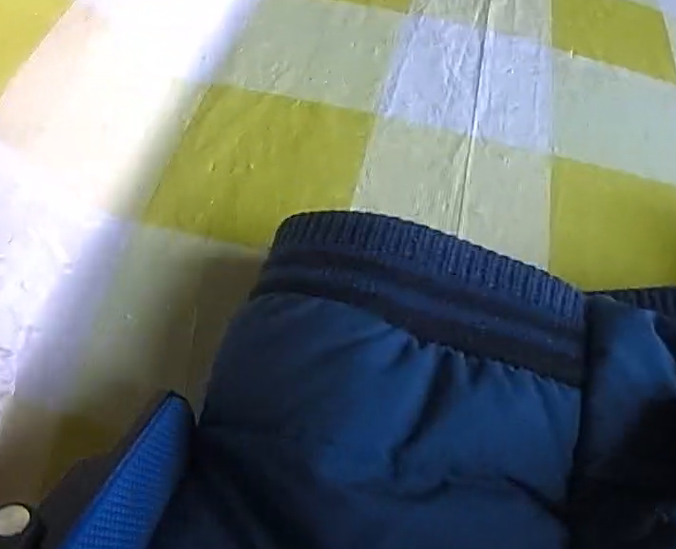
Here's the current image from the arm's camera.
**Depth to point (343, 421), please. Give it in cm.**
10.0

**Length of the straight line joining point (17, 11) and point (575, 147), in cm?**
18.7

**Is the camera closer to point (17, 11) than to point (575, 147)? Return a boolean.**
True

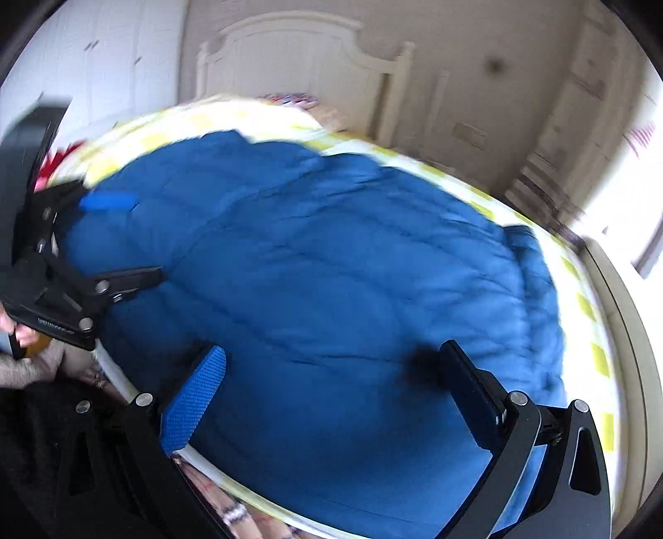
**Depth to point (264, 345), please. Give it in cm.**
10.8

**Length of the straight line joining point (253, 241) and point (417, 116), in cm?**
121.8

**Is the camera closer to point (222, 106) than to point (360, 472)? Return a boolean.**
False

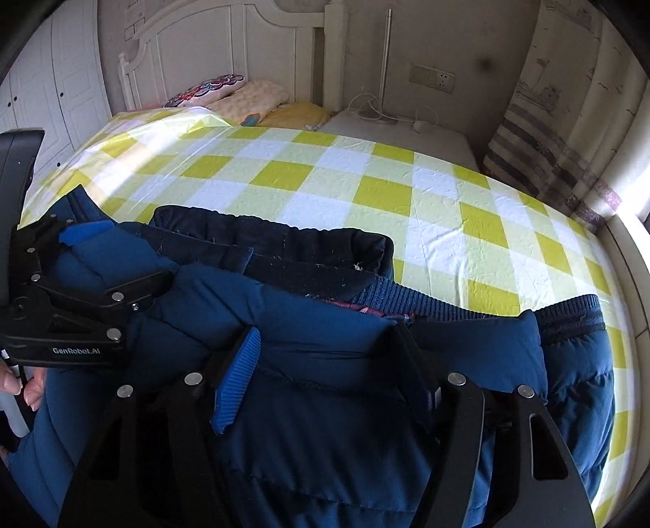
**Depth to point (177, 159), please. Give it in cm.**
30.6

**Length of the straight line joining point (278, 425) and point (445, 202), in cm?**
26.0

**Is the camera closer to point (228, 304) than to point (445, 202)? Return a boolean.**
True

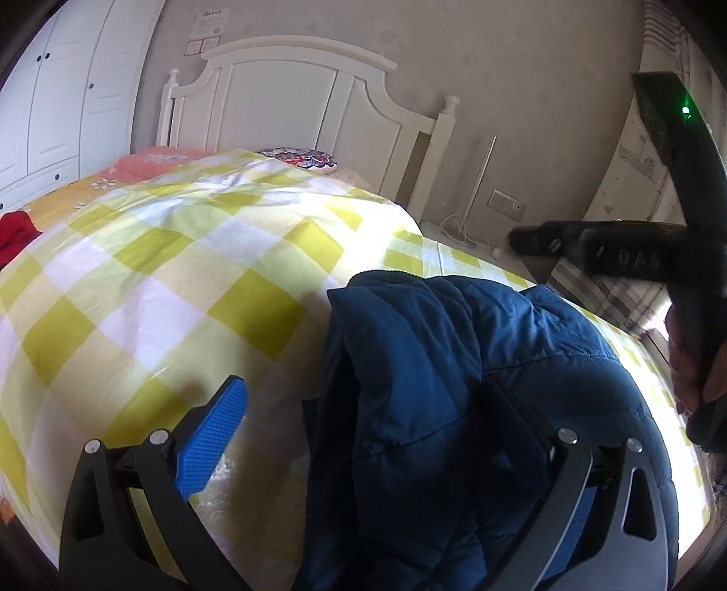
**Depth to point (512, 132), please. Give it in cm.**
90.8

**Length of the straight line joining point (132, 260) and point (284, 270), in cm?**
13.2

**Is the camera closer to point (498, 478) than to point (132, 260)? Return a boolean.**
True

